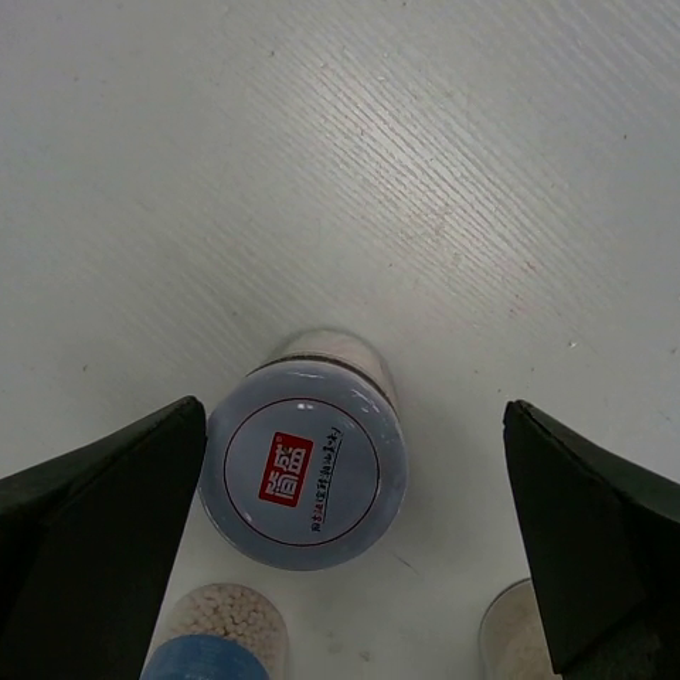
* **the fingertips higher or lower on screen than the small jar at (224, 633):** higher
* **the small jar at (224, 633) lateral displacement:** 2.2in left
